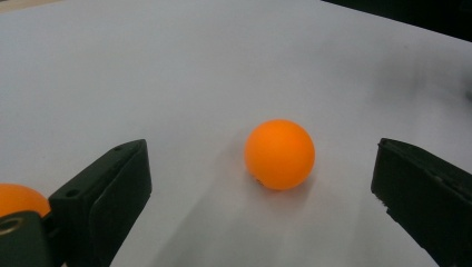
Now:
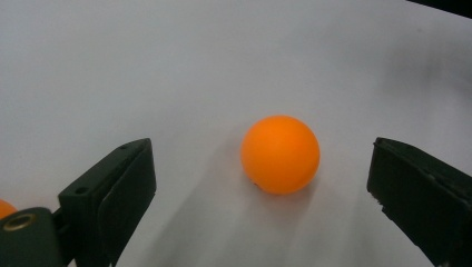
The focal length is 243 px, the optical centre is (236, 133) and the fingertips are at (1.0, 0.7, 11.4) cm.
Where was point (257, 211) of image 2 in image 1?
[259, 206]
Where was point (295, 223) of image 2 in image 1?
[294, 217]
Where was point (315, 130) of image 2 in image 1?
[311, 134]
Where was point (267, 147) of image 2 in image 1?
[268, 147]
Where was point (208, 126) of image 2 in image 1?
[213, 130]
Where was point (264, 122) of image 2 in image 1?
[265, 125]
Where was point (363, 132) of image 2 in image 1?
[355, 136]
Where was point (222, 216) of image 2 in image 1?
[226, 210]
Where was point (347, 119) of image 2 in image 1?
[341, 125]
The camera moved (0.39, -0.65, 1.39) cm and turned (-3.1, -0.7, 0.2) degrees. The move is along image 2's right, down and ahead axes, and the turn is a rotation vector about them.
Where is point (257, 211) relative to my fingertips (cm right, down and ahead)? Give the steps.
Match in image 1: (259, 206)
Lens distortion: small
Corrected for the turn = (259, 206) rotated by (3.1, 0.7, -0.2) degrees = (262, 192)
Disparity in y = 192 - 211 = -19 px
Pixels from centre = 192 - 133 = 59 px
Depth = (focal length * move down - pixels from centre * move ahead) / disparity = (243 * (-0.65) - 59 * 1.39) / (-19) = (-157.95 - 82.01) / (-19) = -239.96 / (-19) = 12.6 cm
Right of the camera = (x - centre x) * depth / focal length = (257 - 236) * 12.6 / 243 = 1.1 cm
Down from the camera = (y - centre y) * depth / focal length = (211 - 133) * 12.6 / 243 = 4.0 cm
From the fingertips = (right, down, depth) - fingertips = (1.1, 4.0, 12.6) - (1.0, 0.7, 11.4) = (0.1, 3.3, 1.2) cm
Between the fingers? no
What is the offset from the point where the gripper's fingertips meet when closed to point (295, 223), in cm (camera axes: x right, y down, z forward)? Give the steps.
Match in image 1: (294, 217)
Lens distortion: small
Corrected for the turn = (294, 217) rotated by (3.1, 0.7, -0.2) degrees = (296, 203)
Disparity in y = 203 - 223 = -20 px
Pixels from centre = 203 - 133 = 70 px
Depth = (focal length * move down - pixels from centre * move ahead) / disparity = (243 * (-0.65) - 70 * 1.39) / (-20) = (-157.95 - 97.3) / (-20) = -255.25 / (-20) = 12.8 cm
Right of the camera = (x - centre x) * depth / focal length = (295 - 236) * 12.8 / 243 = 3.1 cm
Down from the camera = (y - centre y) * depth / focal length = (223 - 133) * 12.8 / 243 = 4.7 cm
From the fingertips = (right, down, depth) - fingertips = (3.1, 4.7, 12.8) - (1.0, 0.7, 11.4) = (2.1, 4.0, 1.4) cm
Between the fingers? no
